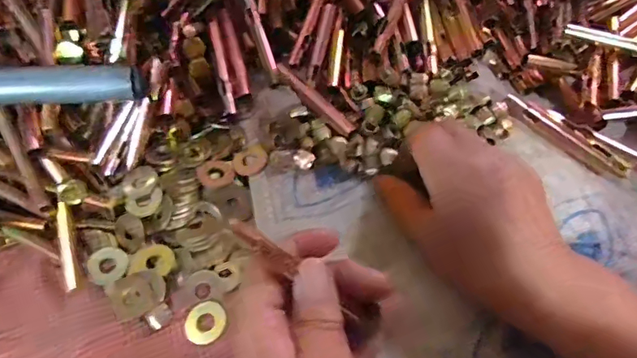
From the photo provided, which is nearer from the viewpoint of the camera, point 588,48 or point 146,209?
point 146,209

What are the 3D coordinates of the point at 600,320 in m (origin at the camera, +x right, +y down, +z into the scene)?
(0.135, 0.068, 0.225)

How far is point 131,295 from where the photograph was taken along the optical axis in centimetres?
28.8

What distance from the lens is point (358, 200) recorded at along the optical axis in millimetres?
309

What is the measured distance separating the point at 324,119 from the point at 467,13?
0.159 meters

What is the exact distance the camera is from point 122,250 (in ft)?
1.002

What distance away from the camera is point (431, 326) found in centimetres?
27.3

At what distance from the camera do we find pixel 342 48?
0.363 meters

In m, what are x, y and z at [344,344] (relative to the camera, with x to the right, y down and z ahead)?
(0.010, 0.069, 0.195)

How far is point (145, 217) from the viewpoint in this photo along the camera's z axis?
0.310 meters

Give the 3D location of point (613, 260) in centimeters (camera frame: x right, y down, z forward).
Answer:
(17.7, 4.9, 28.2)

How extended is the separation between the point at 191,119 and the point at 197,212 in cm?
8.0

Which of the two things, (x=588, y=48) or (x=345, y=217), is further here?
(x=588, y=48)

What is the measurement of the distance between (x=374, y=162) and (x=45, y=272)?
0.223 m

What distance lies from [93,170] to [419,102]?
0.239 metres

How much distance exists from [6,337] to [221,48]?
242 mm

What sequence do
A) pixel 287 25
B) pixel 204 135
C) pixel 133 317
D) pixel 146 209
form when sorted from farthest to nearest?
pixel 287 25 → pixel 204 135 → pixel 146 209 → pixel 133 317

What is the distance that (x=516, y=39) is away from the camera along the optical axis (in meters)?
0.392

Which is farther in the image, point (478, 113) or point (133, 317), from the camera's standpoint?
point (478, 113)

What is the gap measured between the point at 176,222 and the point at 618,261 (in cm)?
27.5

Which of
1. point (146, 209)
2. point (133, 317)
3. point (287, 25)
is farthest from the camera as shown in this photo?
point (287, 25)

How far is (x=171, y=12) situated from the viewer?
14.61 inches

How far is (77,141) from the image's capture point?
0.336 m
